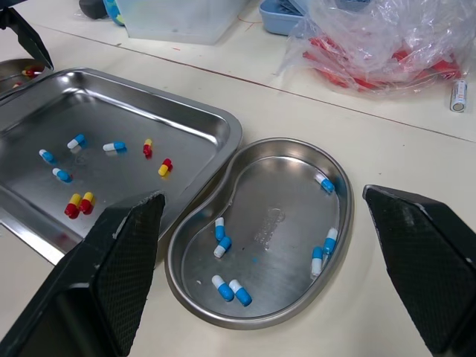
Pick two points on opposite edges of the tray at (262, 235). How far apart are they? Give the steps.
Actual span ≈ 11.0 cm
Edge pixels: (211, 195), (324, 285)
Span in the image = sqrt((324 - 211)^2 + (285 - 195)^2) = 144 px
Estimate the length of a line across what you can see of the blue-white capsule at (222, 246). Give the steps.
Actual span ≈ 1.7 cm
Edge pixels: (215, 256), (229, 239)
Span in the image = sqrt((229 - 215)^2 + (256 - 239)^2) = 22 px
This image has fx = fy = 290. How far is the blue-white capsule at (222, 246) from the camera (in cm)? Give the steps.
Depth = focal length * actual span / span in the image = 290 * 1.7 / 22 = 22.4 cm
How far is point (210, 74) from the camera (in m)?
0.411
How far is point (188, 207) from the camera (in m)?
0.239
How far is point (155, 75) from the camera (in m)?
0.419
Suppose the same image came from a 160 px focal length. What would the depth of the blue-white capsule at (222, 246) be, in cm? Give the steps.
Depth = focal length * actual span / span in the image = 160 * 1.7 / 22 = 12.4 cm
